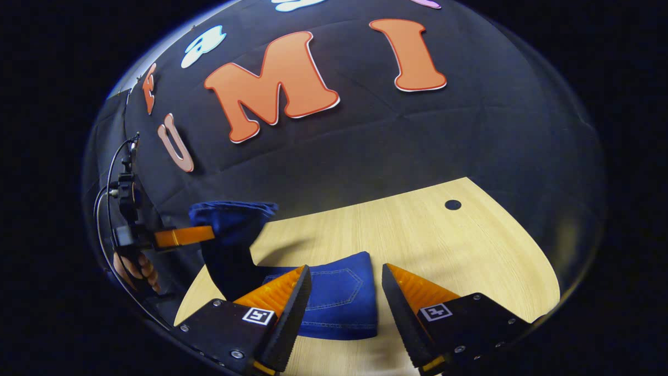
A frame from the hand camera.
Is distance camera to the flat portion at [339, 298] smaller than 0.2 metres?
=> No.
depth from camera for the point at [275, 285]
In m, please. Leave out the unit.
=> 0.104
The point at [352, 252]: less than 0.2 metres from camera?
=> No.
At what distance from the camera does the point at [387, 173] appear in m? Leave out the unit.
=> 0.548
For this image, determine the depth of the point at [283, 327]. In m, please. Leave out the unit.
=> 0.060
